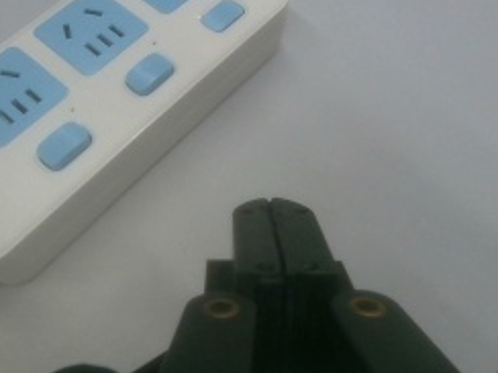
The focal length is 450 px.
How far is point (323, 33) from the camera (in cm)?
21.8
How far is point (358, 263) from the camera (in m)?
0.175
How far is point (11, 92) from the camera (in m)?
0.164
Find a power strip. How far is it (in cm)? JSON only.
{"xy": [74, 92], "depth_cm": 16.4}
